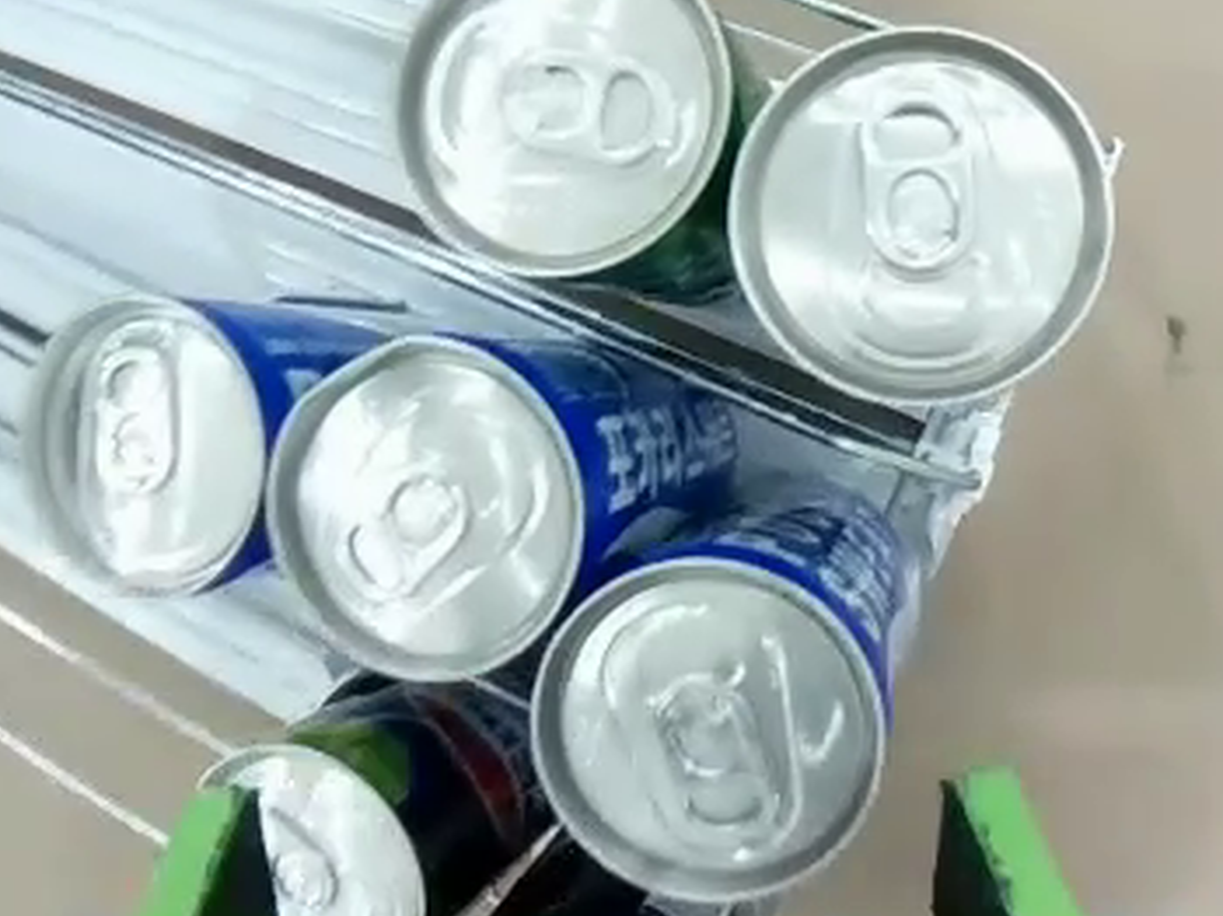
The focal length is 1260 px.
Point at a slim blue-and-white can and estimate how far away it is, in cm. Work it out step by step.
Pixel: (162, 400)
Opposite edges: (200, 590), (207, 303)
Size in pixels = √((207 - 200)² + (590 - 303)²) = 287 px
True size ≈ 4.8 cm
Distance = focal length · true size / size in pixels = 1260 · 4.8 / 287 = 21.1 cm
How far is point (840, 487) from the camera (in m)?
0.30
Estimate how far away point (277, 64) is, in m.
0.34
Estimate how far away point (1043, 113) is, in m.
0.16
